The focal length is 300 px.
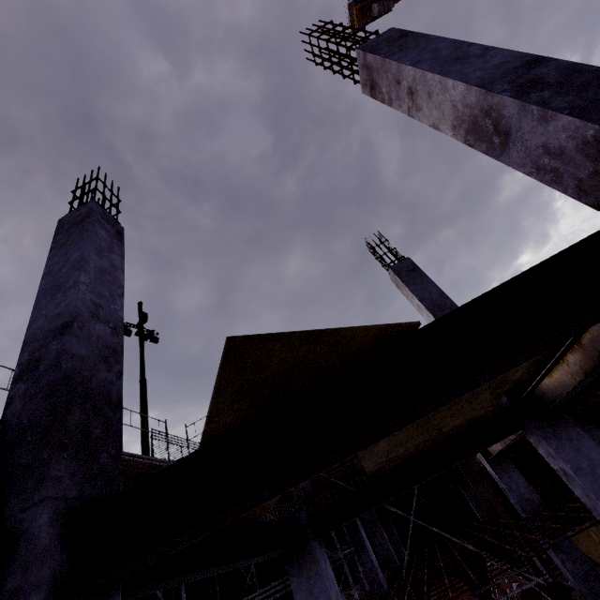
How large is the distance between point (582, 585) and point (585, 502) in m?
4.85

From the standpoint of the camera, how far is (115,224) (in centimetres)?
467

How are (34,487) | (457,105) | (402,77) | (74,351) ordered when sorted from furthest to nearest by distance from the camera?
1. (402,77)
2. (457,105)
3. (74,351)
4. (34,487)

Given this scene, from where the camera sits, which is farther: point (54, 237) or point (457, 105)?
point (54, 237)

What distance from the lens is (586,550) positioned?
13141mm

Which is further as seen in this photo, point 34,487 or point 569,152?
point 569,152

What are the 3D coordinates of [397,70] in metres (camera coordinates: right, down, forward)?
(1.21, -2.86, 3.74)

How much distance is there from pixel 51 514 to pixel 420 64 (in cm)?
520

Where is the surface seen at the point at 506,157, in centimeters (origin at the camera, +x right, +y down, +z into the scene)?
(201, -139, 291)

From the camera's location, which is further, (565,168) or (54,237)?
(54,237)

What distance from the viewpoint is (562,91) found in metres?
2.39

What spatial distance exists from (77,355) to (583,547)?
20.9m

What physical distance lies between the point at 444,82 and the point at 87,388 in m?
4.56

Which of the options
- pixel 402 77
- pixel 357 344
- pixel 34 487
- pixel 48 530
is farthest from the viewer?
pixel 402 77

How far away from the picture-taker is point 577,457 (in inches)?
192

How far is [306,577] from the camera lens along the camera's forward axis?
516cm

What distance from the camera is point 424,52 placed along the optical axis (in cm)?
354

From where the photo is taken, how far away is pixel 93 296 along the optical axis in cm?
330

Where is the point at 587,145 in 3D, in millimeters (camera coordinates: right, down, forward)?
(2123, -1140, 2217)

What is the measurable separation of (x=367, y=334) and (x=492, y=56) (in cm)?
335

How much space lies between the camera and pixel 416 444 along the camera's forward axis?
475 centimetres

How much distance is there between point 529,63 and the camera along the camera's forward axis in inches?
108

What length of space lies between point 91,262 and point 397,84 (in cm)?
442
